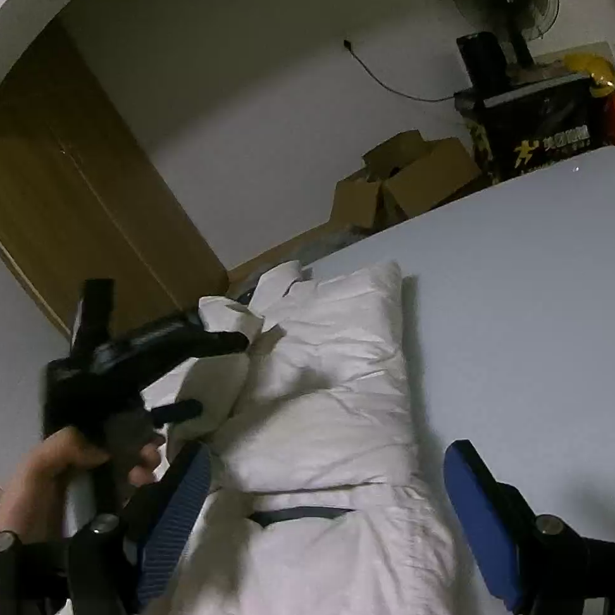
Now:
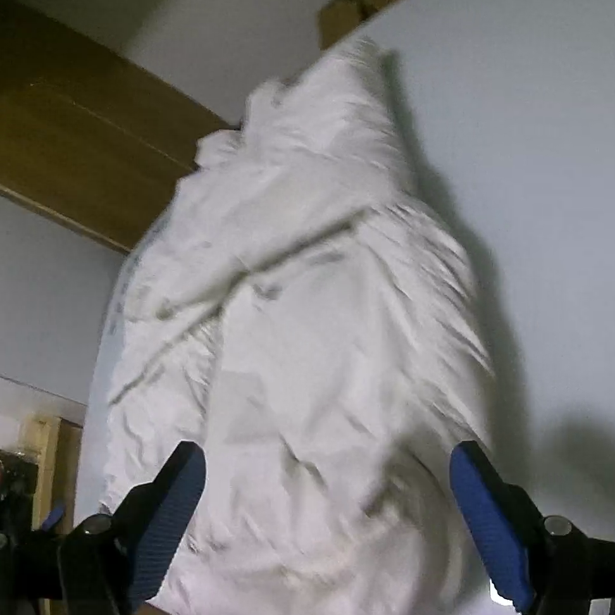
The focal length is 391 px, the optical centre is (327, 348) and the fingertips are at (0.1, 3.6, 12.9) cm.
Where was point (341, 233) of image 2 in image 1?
[341, 490]
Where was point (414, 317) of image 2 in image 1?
[401, 595]
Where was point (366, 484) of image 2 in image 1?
out of view
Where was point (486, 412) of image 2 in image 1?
out of view
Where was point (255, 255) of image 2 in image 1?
[255, 482]
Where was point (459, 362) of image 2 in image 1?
out of view
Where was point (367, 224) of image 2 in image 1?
[370, 494]
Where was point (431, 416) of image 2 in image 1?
out of view
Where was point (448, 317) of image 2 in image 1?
[432, 604]
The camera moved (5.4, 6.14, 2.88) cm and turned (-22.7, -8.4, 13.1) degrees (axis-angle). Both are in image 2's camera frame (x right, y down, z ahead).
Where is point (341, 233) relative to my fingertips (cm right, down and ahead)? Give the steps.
In image 1: (341, 490)
Lens distortion: too large to triangulate
Estimated depth: about 26.1 cm
Right of the camera: about 1.0 cm
Down from the camera: about -8.0 cm
From the fingertips = (right, down, depth) - fingertips = (1.0, -8.0, 26.1) - (0.1, 3.6, 12.9) = (0.9, -11.6, 13.2) cm
Between the fingers? no
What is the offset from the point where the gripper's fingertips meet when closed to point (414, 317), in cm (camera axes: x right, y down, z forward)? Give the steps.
In image 1: (401, 595)
Lens distortion: too large to triangulate
Estimated depth: about 19.7 cm
Right of the camera = (x - centre x) * depth / focal length = (414 - 327) * 19.7 / 391 = 4.4 cm
Down from the camera = (y - centre y) * depth / focal length = (317 - 348) * 19.7 / 391 = -1.6 cm
From the fingertips = (right, down, depth) - fingertips = (4.4, -1.6, 19.7) - (0.1, 3.6, 12.9) = (4.3, -5.2, 6.8) cm
Between the fingers? no
